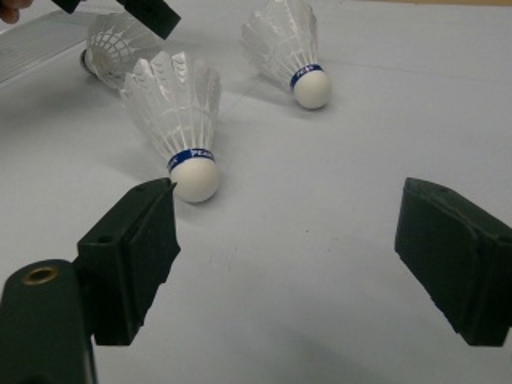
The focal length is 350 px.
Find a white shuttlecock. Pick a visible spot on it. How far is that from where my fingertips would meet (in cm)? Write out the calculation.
Where the fingertips would meet: at (286, 212), depth ≈ 11.2 cm
White shuttlecock: at (279, 40), depth ≈ 24.0 cm
Ahead = object depth − fingertip depth = 24.0 − 11.2 = 12.8 cm
Right of the fingertips ≈ 0.5 cm
Down from the fingertips ≈ -11.1 cm
Straight-line distance = √(ahead² + right² + down²) = √(12.8² + 0.5² + (-11.1)²) = 16.9 cm
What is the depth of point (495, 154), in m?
0.195
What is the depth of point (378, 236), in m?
0.163
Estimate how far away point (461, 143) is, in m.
0.204
